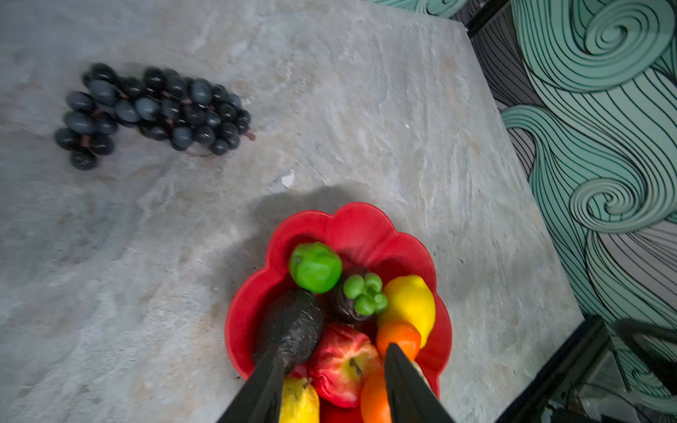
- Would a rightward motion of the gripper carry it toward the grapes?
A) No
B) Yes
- A
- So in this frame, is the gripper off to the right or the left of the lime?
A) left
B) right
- B
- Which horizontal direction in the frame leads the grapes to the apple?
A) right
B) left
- A
